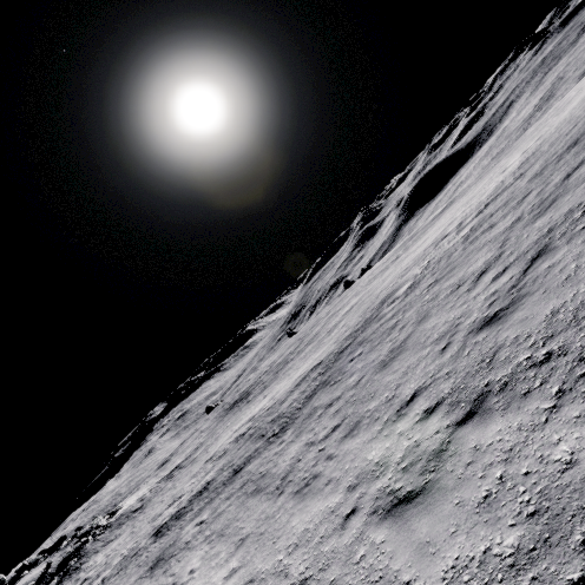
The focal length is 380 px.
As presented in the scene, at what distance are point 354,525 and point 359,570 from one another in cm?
93

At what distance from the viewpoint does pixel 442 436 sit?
18.9 feet

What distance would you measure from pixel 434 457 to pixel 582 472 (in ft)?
7.80

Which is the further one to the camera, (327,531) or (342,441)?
(342,441)

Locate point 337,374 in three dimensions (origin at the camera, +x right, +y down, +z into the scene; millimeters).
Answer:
(1879, 3322, 14930)

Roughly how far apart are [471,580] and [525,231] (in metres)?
8.60

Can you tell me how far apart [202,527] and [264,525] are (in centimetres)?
567

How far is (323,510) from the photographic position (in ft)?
23.6

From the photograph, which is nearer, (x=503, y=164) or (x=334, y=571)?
(x=334, y=571)

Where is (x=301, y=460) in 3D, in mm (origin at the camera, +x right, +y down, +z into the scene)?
(291, 4819, 10604)

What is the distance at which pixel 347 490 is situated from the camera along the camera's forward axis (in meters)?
7.03

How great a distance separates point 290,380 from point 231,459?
6317 mm

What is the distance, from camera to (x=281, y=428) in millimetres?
15828

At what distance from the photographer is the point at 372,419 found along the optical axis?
873cm

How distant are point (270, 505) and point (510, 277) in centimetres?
823

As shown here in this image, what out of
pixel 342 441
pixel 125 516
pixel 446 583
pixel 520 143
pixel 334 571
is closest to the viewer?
pixel 446 583

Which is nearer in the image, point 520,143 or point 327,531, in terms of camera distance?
point 327,531

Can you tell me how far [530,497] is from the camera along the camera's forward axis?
3.65 meters

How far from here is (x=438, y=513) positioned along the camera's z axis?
14.9 ft

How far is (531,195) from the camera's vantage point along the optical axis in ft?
37.3

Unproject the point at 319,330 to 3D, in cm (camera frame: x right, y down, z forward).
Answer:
(243, 340, 3255)

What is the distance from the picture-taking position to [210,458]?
84.3 ft

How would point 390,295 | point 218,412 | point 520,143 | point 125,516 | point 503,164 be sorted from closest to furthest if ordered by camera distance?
point 390,295
point 503,164
point 520,143
point 125,516
point 218,412
